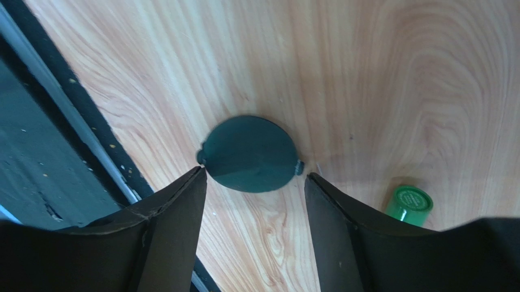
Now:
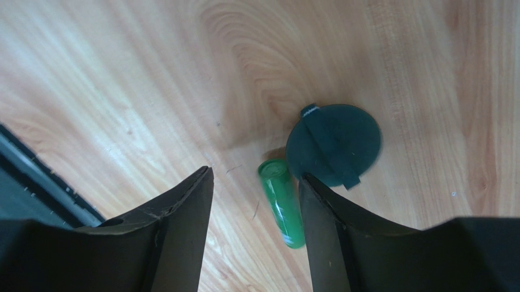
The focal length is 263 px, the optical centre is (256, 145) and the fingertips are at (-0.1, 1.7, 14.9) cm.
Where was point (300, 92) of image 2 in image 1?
[469, 122]
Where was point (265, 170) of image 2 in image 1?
[401, 197]
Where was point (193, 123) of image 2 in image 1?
[322, 131]
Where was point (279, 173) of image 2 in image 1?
[419, 206]
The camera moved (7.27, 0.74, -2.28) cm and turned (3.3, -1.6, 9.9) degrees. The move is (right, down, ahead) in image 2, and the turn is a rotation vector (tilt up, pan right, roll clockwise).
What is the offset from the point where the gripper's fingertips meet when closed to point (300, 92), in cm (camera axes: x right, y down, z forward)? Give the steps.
Match in image 1: (469, 122)
Lens distortion: small
Without the rotation = (469, 122) rotated by (-3.3, 1.6, -9.9) degrees = (474, 99)
Disparity in x = 474 − 300 = 174 px
Pixels from centre = 474 − 256 = 218 px
Depth = (focal length × move right − pixels from centre × move ahead) / disparity = (263 × 7.27 − 218 × (-2.28)) / 174 = (1912.01 − (-497.04)) / 174 = 2409.05 / 174 = 13.8 cm
Right of the camera = (x − centre x) × depth / focal length = (300 − 256) × 13.8 / 263 = 2.3 cm
Down from the camera = (y − centre y) × depth / focal length = (92 − 145) × 13.8 / 263 = -2.8 cm
Offset = (right, down, depth) − fingertips = (2.3, -2.8, 13.8) − (-0.1, 1.7, 14.9) = (2.4, -4.5, -1.1) cm
Between the fingers? no
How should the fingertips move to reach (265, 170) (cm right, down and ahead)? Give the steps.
Match in image 1: (401, 197)
Lens distortion: small
Without the rotation = (401, 197) rotated by (-3.3, 1.6, -9.9) degrees = (421, 187)
Disparity in x = 421 − 265 = 156 px
Pixels from centre = 421 − 256 = 165 px
Depth = (focal length × move right − pixels from centre × move ahead) / disparity = (263 × 7.27 − 165 × (-2.28)) / 156 = (1912.01 − (-376.2)) / 156 = 2288.21 / 156 = 14.7 cm
Right of the camera = (x − centre x) × depth / focal length = (265 − 256) × 14.7 / 263 = 0.5 cm
Down from the camera = (y − centre y) × depth / focal length = (170 − 145) × 14.7 / 263 = 1.4 cm
Offset = (right, down, depth) − fingertips = (0.5, 1.4, 14.7) − (-0.1, 1.7, 14.9) = (0.6, -0.3, -0.2) cm
Between the fingers? yes
